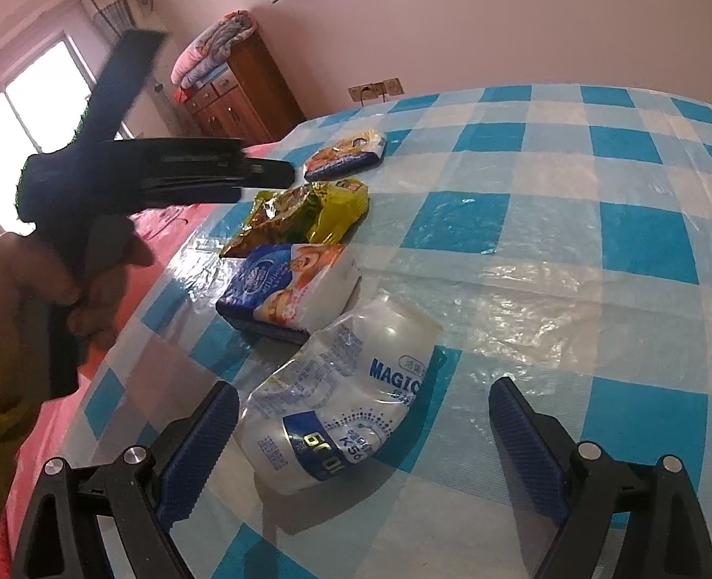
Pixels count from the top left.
point (287,283) distance to camera	16.9cm.
point (556,185) distance to camera	17.5cm.
point (269,570) distance to camera	9.8cm.
point (316,40) distance to camera	143.1cm.
point (554,239) distance to camera	15.1cm.
point (529,507) distance to camera	8.4cm.
